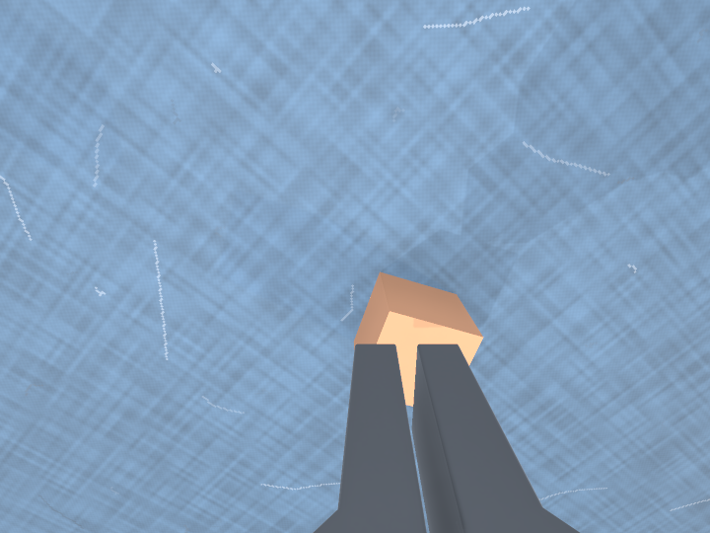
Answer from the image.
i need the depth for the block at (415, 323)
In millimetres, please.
Approximately 104 mm.
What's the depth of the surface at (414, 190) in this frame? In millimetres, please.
Approximately 118 mm.
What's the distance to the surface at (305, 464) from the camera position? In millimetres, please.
Approximately 155 mm.
